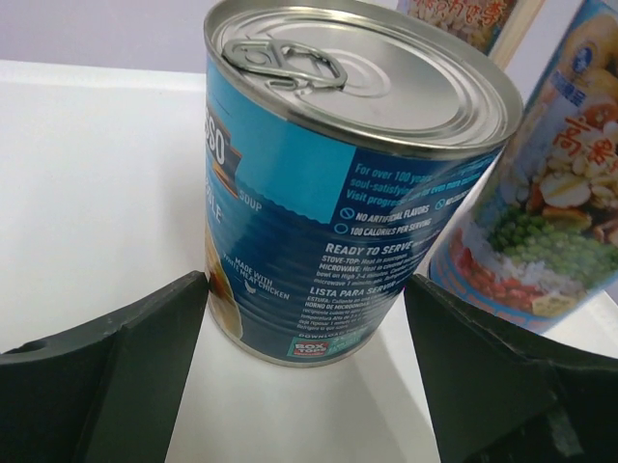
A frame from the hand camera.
how much farther pixel (392, 422) is than pixel (578, 113) = 0.04 metres
measured depth of pixel (392, 149) = 0.08 metres
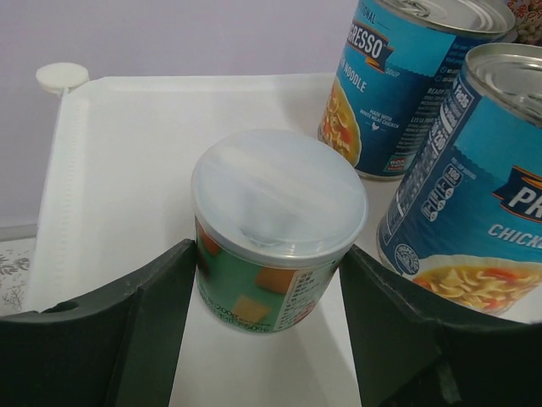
how much farther pixel (218, 49) is than pixel (90, 197) = 0.21 metres
measured depth of pixel (178, 368) = 0.14 metres
